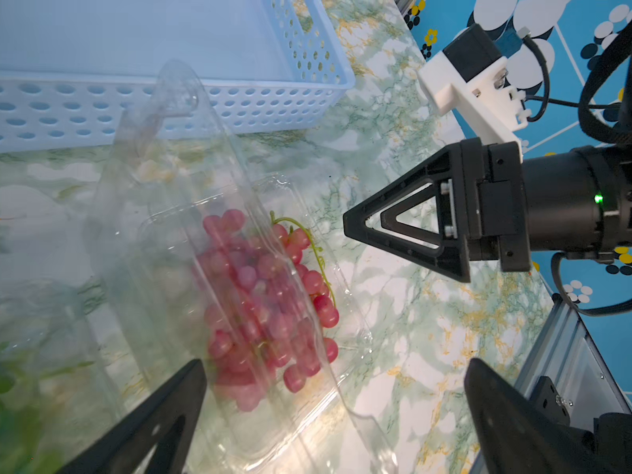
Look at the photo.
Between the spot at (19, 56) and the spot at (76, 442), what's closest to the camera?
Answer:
spot at (76, 442)
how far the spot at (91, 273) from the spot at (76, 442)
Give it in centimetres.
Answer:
9.8
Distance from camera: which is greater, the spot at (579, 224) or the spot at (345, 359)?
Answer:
spot at (345, 359)
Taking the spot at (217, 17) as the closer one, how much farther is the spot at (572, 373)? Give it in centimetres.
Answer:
14.6
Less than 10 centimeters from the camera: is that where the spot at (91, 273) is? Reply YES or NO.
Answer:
NO
